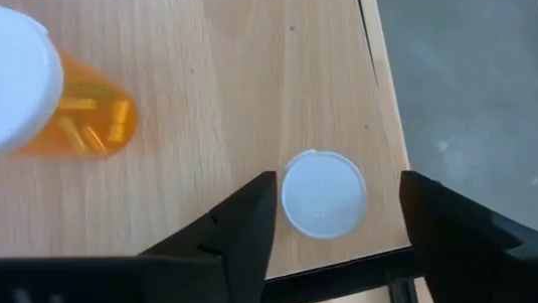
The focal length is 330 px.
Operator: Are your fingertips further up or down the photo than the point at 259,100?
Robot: Down
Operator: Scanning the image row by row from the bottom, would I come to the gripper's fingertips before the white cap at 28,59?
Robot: Yes
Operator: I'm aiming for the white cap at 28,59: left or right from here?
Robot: Left
